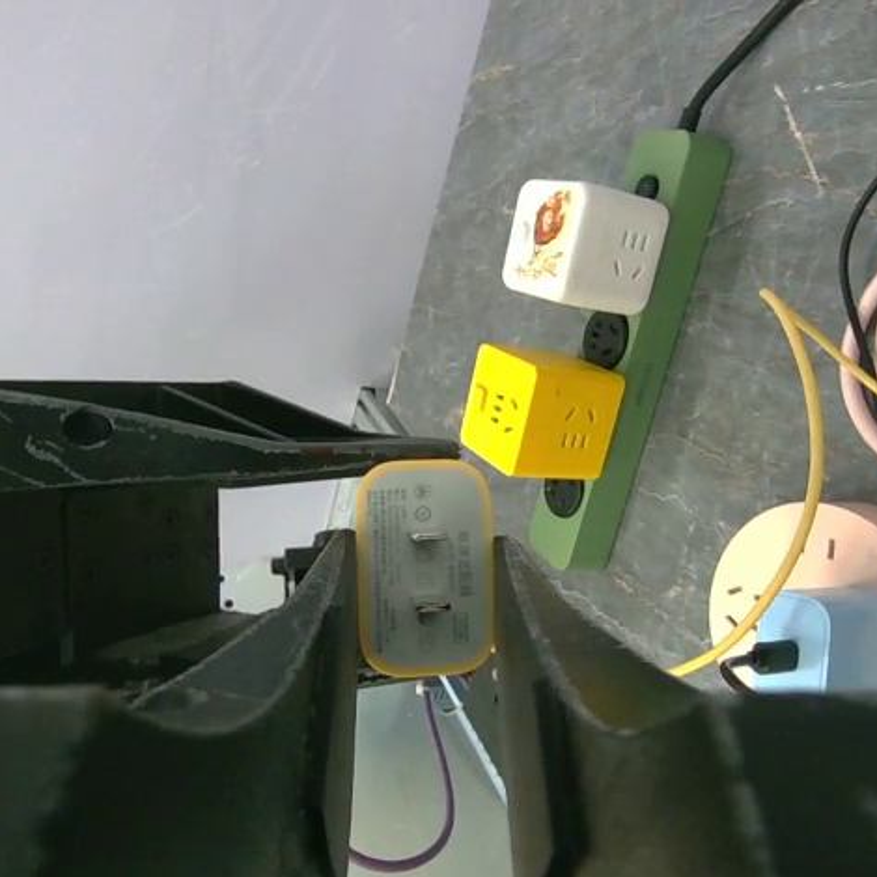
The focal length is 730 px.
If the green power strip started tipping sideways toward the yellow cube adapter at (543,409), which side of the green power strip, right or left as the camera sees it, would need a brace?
Left
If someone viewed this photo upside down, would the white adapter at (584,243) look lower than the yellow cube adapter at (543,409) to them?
Yes
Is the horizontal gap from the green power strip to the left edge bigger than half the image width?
Yes
